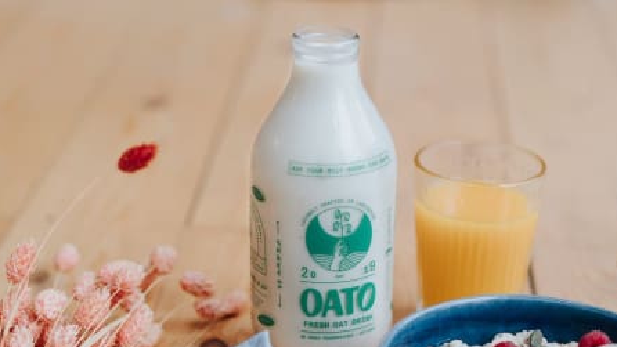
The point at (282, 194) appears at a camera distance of 0.855 m.
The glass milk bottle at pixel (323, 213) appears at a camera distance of 0.853 m.
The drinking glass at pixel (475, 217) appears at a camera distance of 0.940 m.
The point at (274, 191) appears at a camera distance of 0.857 m.
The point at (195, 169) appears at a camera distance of 1.188 m.
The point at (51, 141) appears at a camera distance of 1.232 m.
